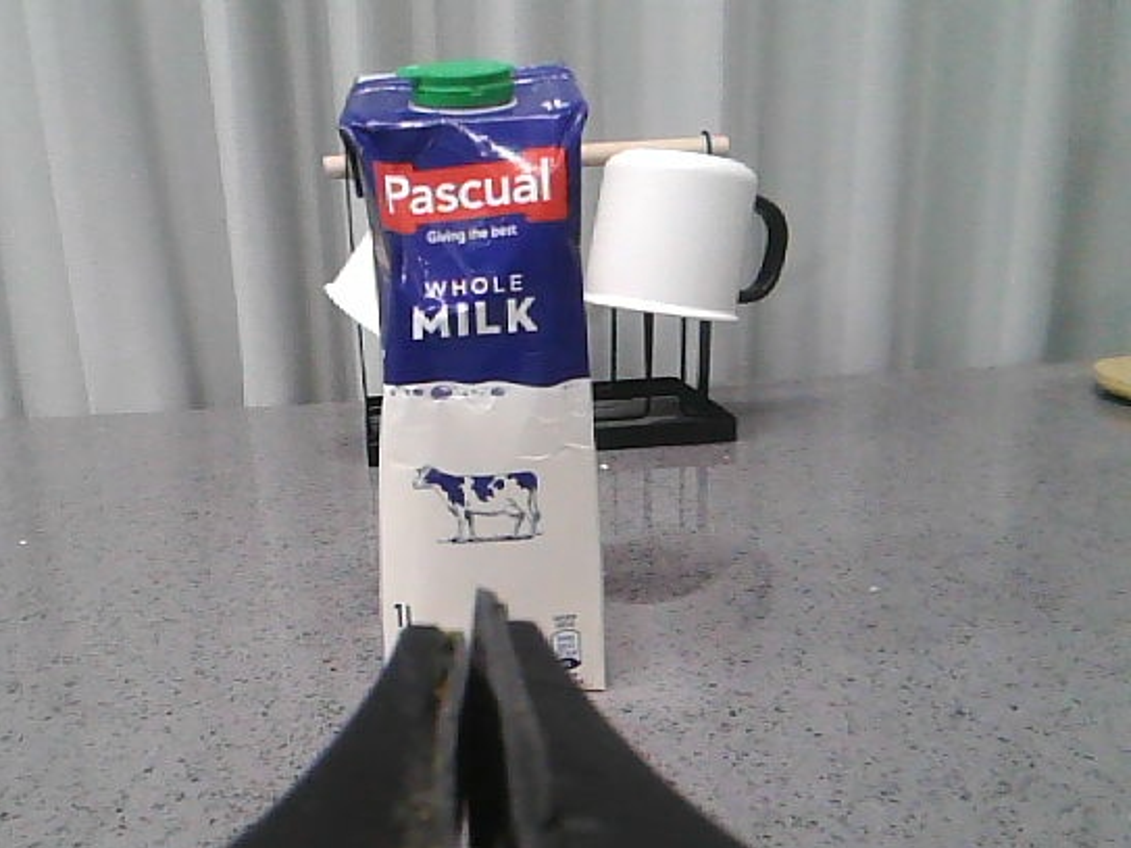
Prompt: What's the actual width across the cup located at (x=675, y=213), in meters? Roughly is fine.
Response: Around 0.09 m

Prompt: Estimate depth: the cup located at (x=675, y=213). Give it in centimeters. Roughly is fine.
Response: Around 56 cm

